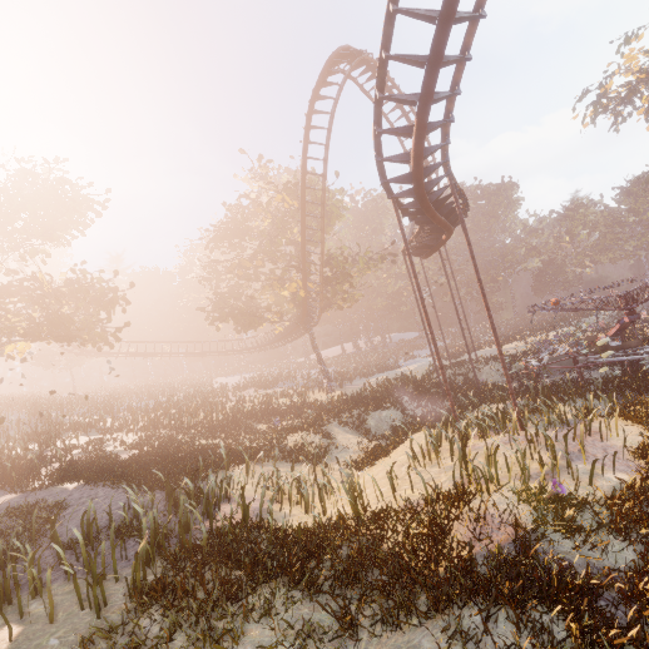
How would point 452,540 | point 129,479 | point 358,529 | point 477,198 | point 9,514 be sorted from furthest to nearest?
point 477,198 → point 129,479 → point 9,514 → point 358,529 → point 452,540

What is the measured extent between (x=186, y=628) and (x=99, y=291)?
21.1m

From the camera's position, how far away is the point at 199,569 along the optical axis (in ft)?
23.9

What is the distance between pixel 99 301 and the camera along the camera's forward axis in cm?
2357

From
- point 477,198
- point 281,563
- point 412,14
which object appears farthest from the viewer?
point 477,198

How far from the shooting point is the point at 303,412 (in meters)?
26.8

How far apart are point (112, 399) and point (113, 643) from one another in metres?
39.8

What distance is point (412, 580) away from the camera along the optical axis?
257 inches

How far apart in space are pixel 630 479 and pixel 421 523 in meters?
4.71

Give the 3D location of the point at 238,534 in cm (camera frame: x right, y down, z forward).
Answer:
(-188, 465, 867)

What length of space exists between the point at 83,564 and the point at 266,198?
109ft

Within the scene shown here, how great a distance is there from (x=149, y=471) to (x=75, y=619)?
8897mm

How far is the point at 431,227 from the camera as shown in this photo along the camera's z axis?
18.9m

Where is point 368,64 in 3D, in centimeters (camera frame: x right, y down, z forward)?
(322, -1826, 2930)

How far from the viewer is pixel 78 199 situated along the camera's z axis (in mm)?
23584

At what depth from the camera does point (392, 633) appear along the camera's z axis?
566 cm

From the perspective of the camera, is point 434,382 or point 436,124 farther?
point 434,382

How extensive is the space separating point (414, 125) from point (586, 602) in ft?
38.0

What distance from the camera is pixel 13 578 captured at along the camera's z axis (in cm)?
801

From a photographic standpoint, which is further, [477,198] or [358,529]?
[477,198]

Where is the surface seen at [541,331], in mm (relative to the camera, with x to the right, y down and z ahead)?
(21432, 766, 38670)

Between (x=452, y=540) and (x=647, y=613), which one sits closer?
(x=647, y=613)

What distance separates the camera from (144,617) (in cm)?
637
